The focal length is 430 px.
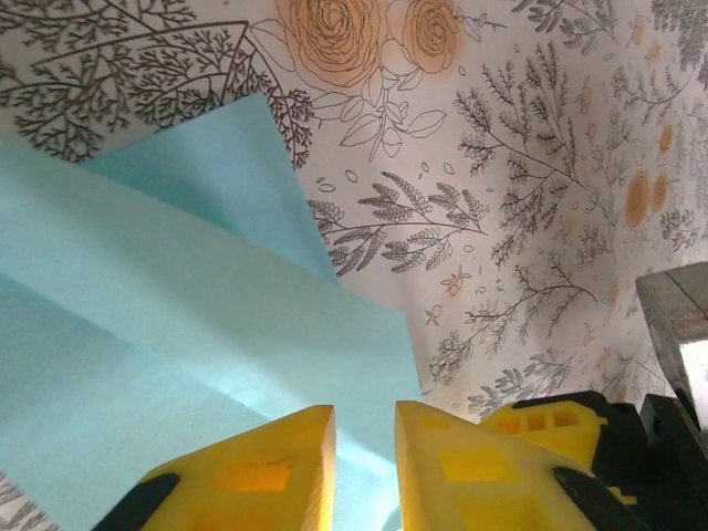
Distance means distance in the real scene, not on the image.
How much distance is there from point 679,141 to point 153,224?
378 mm

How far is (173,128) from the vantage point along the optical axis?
10.5cm

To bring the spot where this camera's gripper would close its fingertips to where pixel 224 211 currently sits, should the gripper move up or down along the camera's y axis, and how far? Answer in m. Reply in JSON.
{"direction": "up", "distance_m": 0.049}

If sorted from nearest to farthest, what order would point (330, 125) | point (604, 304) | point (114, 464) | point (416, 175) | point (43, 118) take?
point (43, 118)
point (114, 464)
point (330, 125)
point (416, 175)
point (604, 304)

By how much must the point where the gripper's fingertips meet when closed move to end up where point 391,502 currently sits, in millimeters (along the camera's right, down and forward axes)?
(12, 67, 90)

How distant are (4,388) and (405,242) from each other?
122mm

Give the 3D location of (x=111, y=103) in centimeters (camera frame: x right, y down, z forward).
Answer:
(-5.5, -3.7, 9.6)

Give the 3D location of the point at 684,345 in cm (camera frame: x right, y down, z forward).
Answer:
(9.3, 2.3, 12.2)

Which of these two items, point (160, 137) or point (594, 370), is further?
point (594, 370)

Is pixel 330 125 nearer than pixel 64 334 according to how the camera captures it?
No

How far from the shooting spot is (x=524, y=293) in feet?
0.73

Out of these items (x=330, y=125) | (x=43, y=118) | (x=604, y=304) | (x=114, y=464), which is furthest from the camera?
(x=604, y=304)

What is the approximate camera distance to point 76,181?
94 mm

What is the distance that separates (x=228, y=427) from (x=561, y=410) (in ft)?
0.45

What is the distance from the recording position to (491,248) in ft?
0.64

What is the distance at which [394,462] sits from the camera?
0.588ft

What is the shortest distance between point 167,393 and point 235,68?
0.289 feet

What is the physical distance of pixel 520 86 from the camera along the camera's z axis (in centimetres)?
18.8

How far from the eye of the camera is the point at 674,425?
0.16 m

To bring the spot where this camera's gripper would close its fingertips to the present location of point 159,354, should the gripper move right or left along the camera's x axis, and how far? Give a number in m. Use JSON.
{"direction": "left", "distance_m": 0.054}

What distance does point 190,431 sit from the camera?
0.399 ft

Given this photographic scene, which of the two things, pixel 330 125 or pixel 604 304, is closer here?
pixel 330 125

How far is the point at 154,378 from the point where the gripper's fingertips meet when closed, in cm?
5.9

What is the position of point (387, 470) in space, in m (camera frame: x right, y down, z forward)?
(0.012, 0.085, 0.179)

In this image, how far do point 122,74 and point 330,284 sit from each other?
0.266 feet

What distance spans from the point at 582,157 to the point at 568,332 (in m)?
0.10

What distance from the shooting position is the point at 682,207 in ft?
1.17
